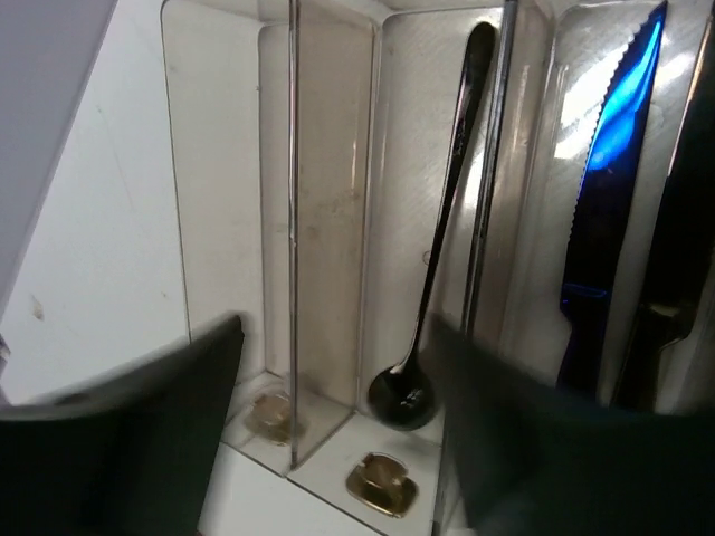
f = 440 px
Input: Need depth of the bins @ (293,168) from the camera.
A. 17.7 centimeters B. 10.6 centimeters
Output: A
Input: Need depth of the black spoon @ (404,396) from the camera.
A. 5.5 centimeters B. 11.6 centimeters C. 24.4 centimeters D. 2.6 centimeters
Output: C
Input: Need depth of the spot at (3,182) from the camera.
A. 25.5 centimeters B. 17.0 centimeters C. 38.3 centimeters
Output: C
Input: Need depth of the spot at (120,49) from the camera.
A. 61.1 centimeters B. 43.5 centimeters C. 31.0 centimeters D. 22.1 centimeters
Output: C
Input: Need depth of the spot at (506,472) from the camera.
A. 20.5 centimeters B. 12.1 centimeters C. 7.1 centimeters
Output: C
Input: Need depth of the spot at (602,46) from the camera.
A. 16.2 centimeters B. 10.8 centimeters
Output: A
